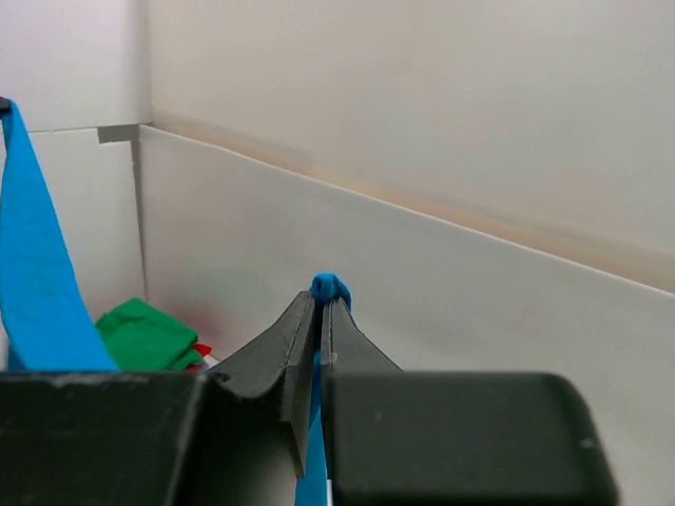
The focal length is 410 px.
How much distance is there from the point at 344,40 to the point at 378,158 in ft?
0.67

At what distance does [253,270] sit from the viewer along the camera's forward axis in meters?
0.91

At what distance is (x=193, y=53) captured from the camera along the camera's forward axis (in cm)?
85.7

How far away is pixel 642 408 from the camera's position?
0.60 metres

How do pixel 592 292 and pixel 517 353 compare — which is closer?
pixel 592 292

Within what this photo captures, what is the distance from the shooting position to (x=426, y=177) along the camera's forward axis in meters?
0.70

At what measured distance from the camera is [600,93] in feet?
1.83

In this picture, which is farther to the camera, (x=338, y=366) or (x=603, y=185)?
(x=603, y=185)

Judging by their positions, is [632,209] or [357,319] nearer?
[632,209]

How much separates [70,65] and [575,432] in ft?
3.38

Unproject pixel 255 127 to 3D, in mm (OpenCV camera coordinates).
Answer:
(-166, -268, 834)

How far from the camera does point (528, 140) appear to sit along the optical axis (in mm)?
614

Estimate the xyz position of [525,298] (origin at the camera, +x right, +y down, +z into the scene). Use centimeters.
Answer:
(29.0, 6.1, 63.5)

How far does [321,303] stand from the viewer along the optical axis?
0.454 feet

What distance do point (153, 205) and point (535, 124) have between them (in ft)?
2.82

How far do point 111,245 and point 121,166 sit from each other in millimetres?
200

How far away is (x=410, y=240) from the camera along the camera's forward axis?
0.70 metres
